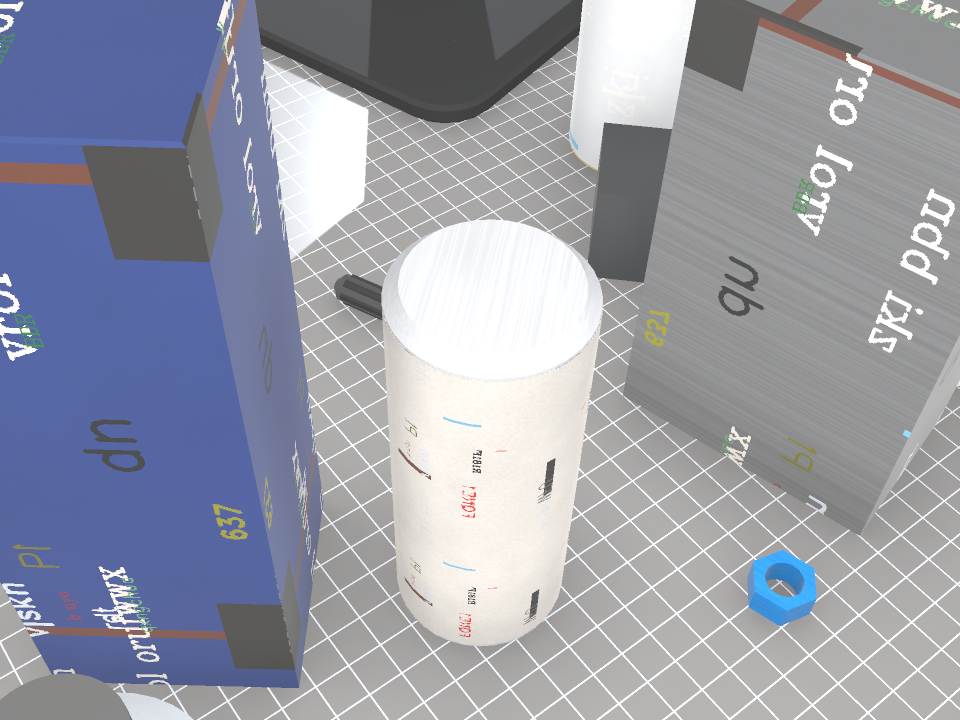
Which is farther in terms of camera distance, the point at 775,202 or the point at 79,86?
the point at 775,202

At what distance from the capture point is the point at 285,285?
0.297 meters

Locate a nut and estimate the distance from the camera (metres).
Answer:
[788, 574], 0.369 metres

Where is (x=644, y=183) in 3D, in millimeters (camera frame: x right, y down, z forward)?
(63, -67, 436)

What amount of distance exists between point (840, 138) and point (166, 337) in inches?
7.06

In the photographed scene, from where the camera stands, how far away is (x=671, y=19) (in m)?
0.442

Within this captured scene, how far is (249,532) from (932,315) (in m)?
0.191

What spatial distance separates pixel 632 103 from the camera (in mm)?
471

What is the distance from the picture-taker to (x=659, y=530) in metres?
0.384

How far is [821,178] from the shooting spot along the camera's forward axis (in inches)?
12.14

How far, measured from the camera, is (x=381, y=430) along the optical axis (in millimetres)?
410

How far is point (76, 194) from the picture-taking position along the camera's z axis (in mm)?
200

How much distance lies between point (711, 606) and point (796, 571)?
0.096ft

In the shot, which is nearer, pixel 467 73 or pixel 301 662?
pixel 301 662

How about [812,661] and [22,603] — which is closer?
[22,603]

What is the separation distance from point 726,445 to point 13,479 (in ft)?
0.780

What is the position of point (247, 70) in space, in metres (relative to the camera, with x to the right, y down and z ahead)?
(-0.049, -0.061, 0.240)

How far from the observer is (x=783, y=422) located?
37.5 cm
